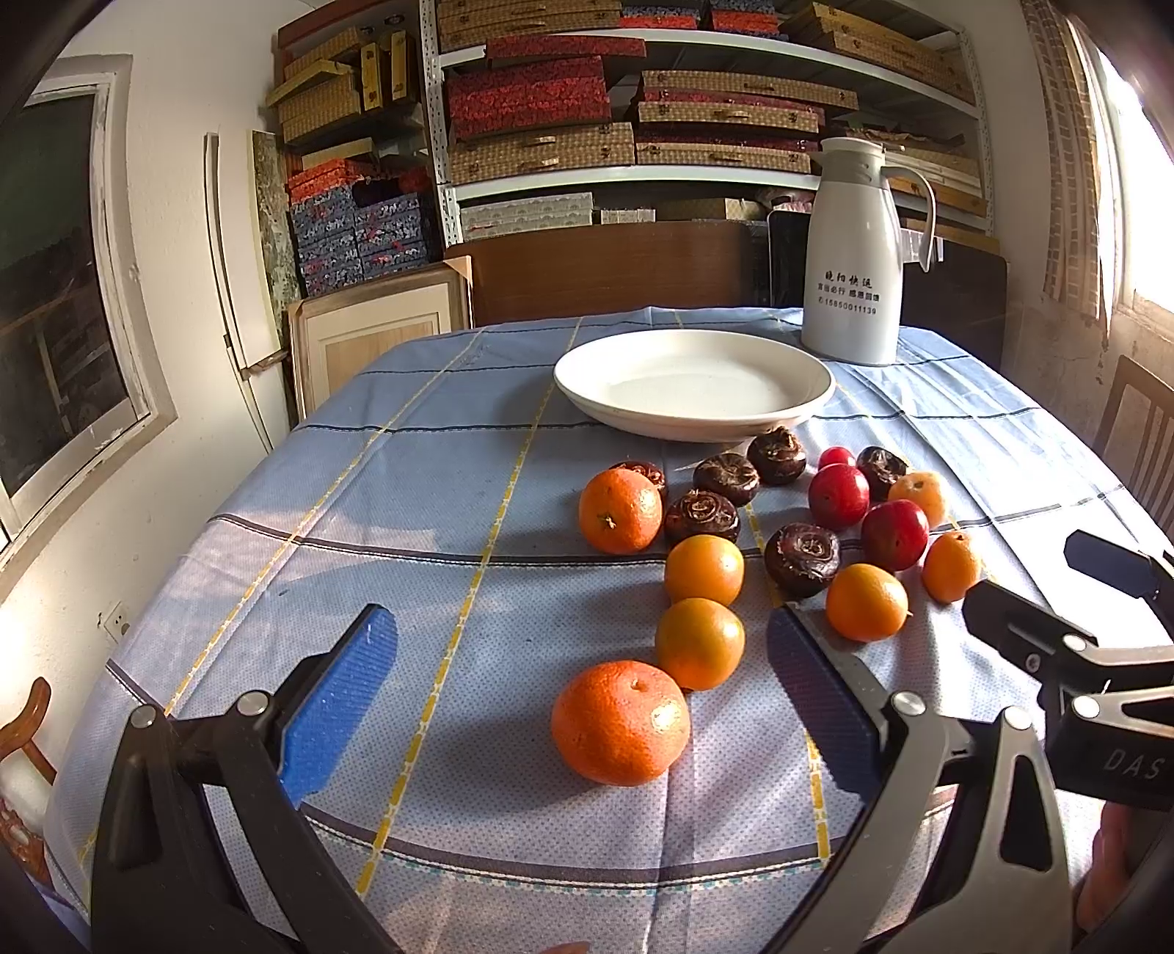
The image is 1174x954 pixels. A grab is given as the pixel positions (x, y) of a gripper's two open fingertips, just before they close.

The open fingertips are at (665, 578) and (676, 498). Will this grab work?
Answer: No

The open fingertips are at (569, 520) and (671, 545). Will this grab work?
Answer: Yes

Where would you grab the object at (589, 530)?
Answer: [[576, 550], [664, 511]]

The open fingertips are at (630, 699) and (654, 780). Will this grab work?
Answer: No

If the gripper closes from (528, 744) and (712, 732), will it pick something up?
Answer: Yes

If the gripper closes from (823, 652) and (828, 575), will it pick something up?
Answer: No

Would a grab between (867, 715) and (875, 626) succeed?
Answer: No

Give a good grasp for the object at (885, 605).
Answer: [[792, 611], [922, 625]]

